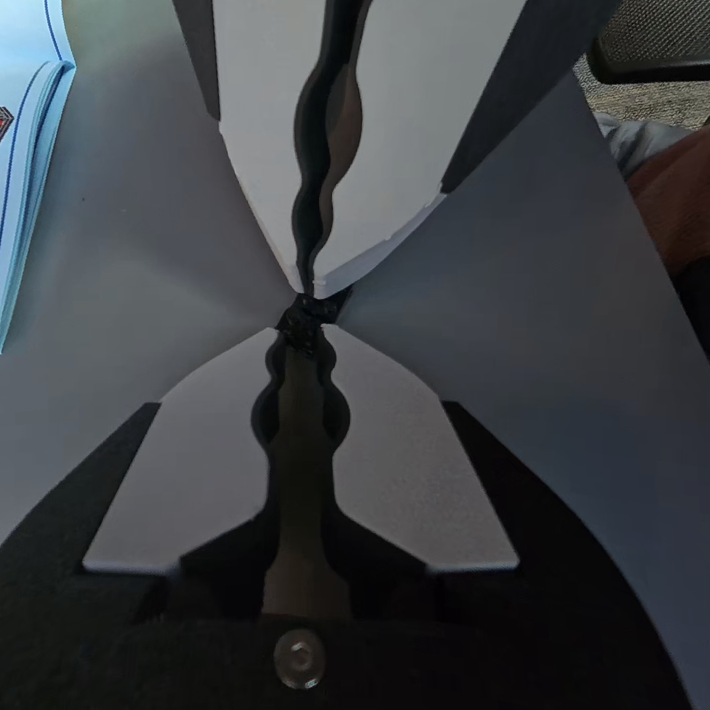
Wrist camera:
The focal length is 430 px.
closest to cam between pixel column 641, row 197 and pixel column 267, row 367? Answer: Pixel column 267, row 367.
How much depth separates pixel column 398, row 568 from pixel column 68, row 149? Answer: 104 mm.
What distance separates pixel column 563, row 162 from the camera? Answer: 178 mm.
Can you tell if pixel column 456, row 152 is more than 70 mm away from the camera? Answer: Yes.
